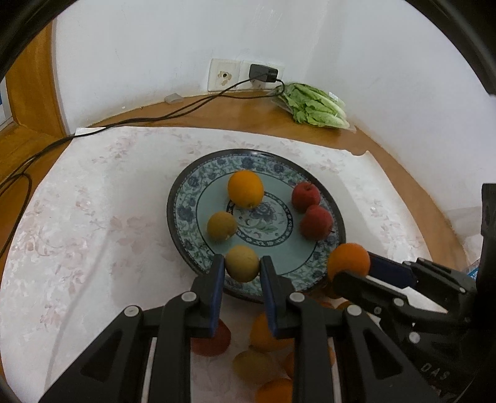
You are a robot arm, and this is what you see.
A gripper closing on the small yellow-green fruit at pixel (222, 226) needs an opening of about 2.5 cm.
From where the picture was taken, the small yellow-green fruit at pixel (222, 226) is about 14.7 cm away.
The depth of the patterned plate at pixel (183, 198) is 17.0 cm.
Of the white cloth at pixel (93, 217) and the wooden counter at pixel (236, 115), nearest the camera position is the white cloth.
